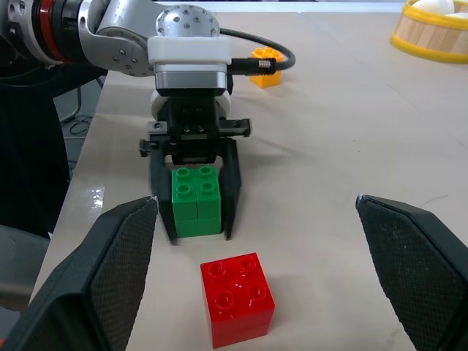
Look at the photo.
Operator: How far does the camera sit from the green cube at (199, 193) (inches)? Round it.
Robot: Approx. 7 in.
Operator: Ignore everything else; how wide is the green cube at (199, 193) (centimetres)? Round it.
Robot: Approx. 3 cm.
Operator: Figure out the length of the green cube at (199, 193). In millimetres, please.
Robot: Approx. 49 mm.
